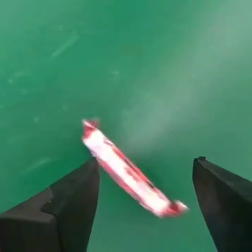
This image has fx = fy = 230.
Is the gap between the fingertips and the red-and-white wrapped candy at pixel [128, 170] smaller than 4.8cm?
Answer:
yes
